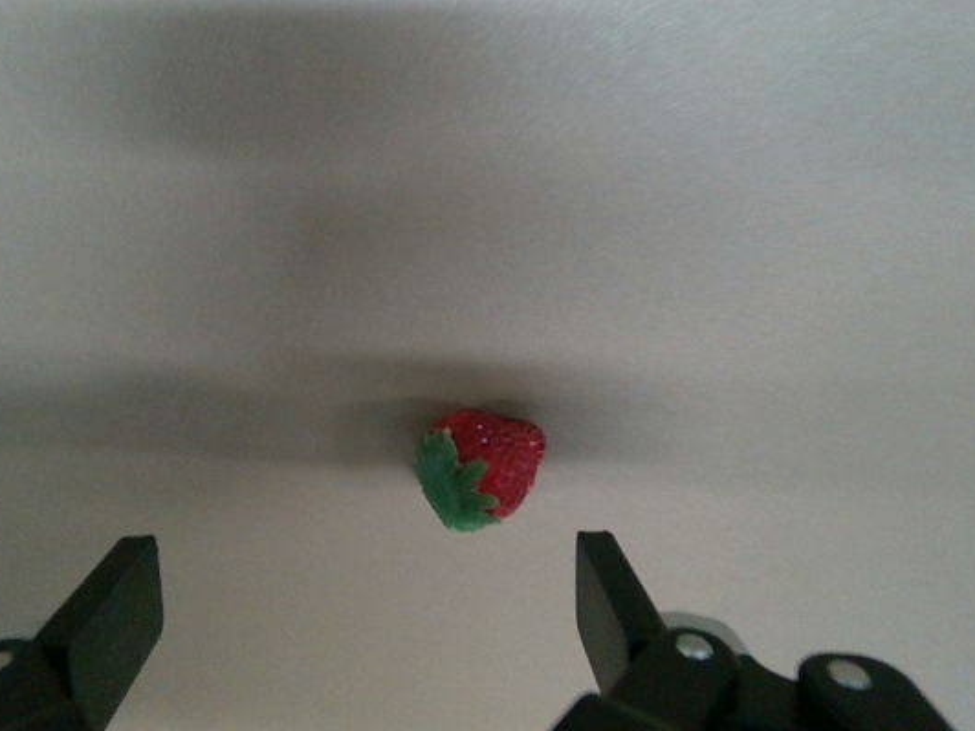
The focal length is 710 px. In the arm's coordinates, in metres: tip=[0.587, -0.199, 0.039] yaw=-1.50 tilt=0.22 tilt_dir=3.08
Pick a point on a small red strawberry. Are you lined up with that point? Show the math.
Small red strawberry: pixel (479, 457)
Where the gripper would land: (382, 446)
Error right in the image ≈ 0.026 m
Error up in the image ≈ 0.009 m
Image right, in the arm's axes = (cos(yaw), sin(yaw)) = (cos(-1.50), sin(-1.50)) = (0.071, -0.997)
Image up, in the arm's axes = (-sin(yaw), cos(yaw)) = (0.997, 0.071)
Move = error right · image right + error up · image up = 0.026 · (0.071, -0.997) + 0.009 · (0.997, 0.071) = (0.011, -0.025) m
Goal = tip + move = (0.587, -0.199) + (0.011, -0.025) = (0.598, -0.224) m
Distance to move = √(0.011² + (-0.025)²) = 0.027 m
Lined up (within 0.02 m)? 0.027 ≥ 0.02, so no
